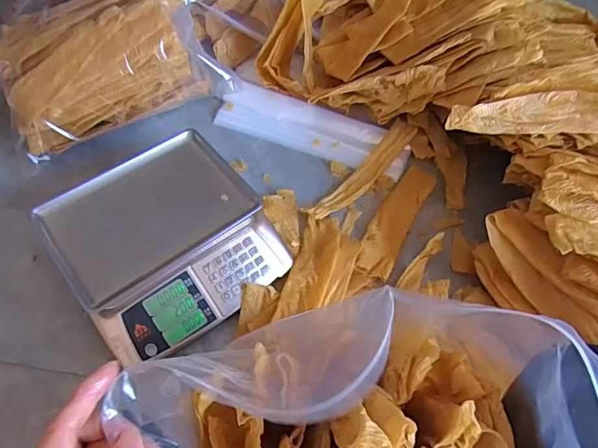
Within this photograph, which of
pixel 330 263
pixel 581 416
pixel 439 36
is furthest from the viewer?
pixel 439 36

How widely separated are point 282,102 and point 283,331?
0.692 meters

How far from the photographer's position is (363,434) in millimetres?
341

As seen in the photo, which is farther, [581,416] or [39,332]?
[39,332]

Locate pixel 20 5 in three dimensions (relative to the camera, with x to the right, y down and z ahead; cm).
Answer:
(-64.1, -50.3, 106.2)

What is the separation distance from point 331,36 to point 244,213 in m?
0.517

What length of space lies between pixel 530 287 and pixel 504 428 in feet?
1.320

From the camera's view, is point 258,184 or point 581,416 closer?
point 581,416

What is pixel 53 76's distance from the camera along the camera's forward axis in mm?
858

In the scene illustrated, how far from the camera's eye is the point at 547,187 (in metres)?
0.735

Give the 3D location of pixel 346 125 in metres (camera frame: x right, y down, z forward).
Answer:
(0.106, -0.219, 1.026)

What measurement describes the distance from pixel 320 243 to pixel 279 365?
1.434 feet

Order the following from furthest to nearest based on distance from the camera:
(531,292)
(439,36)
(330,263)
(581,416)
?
(439,36), (330,263), (531,292), (581,416)

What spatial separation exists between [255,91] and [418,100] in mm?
378

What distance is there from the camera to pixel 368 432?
342 millimetres

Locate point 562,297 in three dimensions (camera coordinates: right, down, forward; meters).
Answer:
(0.399, 0.112, 0.699)

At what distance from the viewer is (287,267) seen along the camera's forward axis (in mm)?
823

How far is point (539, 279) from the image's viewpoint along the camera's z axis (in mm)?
727

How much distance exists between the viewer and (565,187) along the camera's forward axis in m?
0.721

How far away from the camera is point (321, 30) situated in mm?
1094

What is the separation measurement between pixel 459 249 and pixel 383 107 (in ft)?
1.048

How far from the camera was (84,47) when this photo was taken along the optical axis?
855 millimetres

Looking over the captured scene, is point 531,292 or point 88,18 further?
point 88,18
